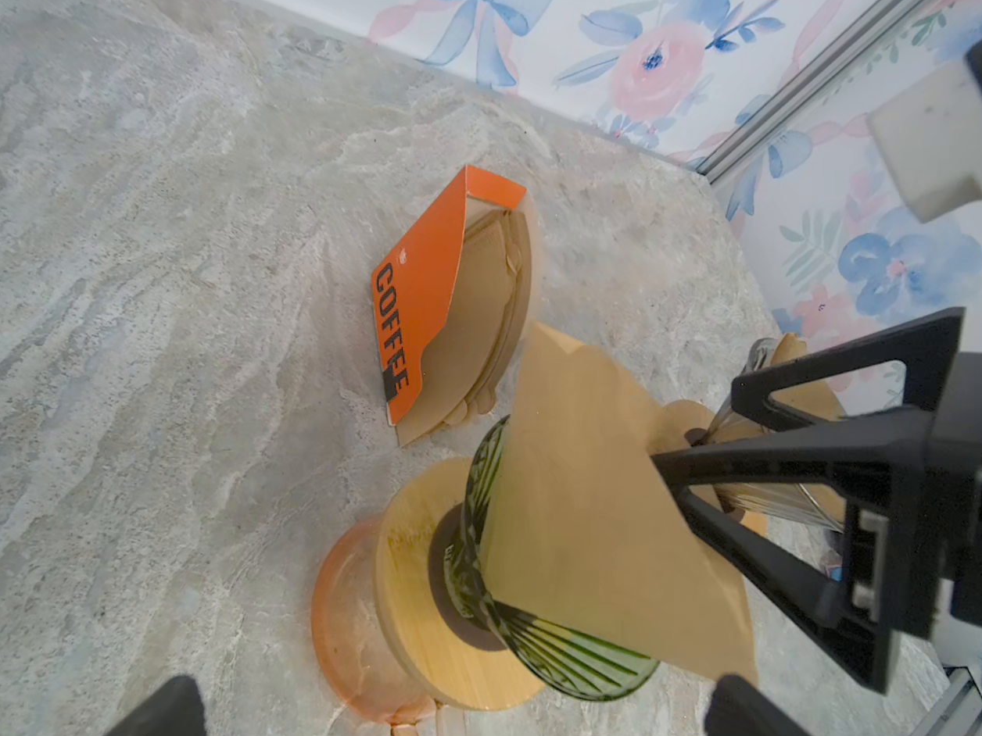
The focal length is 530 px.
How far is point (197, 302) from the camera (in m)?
0.317
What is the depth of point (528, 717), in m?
0.324
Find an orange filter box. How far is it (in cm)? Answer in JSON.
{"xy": [450, 286], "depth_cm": 30.1}
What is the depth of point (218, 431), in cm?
29.4
